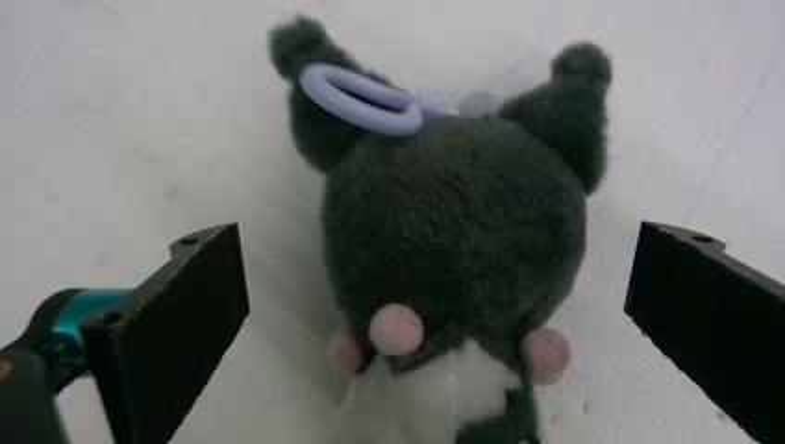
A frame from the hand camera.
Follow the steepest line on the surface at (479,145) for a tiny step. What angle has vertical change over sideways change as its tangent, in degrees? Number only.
21
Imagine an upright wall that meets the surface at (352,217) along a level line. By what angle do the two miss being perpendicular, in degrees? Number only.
34
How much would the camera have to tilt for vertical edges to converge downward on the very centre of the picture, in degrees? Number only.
11
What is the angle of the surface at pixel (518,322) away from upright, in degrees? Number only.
54
